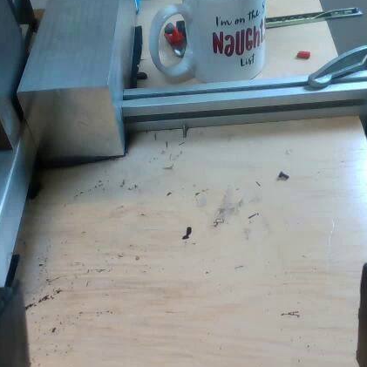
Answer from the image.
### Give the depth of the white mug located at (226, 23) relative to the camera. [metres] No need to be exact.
~0.51 m.

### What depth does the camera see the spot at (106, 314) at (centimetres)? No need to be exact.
~38 cm.

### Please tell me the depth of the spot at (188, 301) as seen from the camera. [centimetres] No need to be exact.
~38 cm.

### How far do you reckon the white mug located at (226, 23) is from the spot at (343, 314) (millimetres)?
~291 mm.

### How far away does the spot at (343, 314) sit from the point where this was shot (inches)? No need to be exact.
~14 in.

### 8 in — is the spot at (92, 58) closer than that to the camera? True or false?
False.

